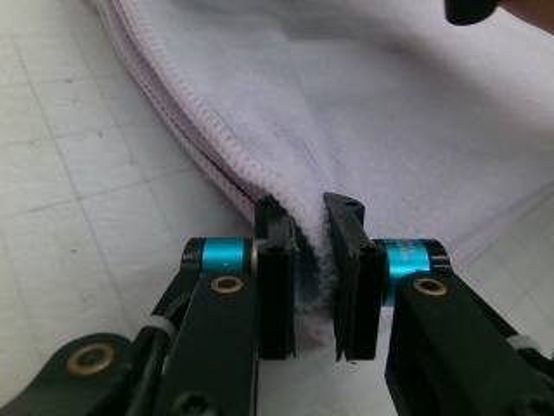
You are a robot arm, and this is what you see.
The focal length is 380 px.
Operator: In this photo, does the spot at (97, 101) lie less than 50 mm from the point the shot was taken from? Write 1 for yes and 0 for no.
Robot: 0
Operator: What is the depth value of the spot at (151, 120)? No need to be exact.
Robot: about 130 mm
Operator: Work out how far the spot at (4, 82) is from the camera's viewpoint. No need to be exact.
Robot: about 119 mm
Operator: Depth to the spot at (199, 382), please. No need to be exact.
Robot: about 49 mm
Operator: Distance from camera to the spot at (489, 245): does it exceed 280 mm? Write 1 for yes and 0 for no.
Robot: 0
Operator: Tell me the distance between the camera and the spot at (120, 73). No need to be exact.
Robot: about 138 mm
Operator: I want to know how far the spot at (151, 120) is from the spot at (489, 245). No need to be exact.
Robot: about 145 mm
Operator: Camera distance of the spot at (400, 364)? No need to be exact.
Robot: about 71 mm
